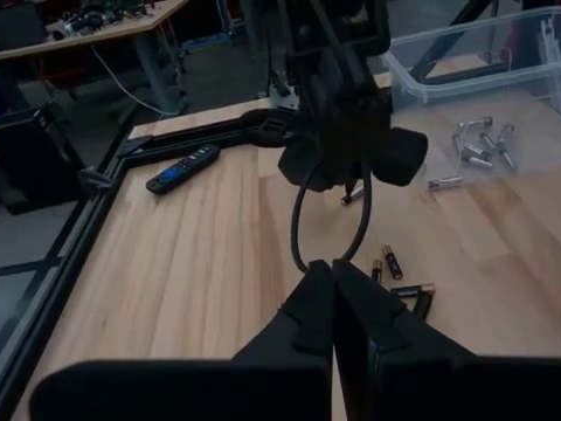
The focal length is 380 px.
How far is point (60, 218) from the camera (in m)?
2.182
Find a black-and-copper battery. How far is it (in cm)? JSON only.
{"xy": [394, 267], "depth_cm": 40.1}
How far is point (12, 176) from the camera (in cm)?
215.9
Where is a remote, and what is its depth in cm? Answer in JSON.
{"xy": [201, 158], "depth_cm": 64.0}
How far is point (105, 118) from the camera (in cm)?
314.6
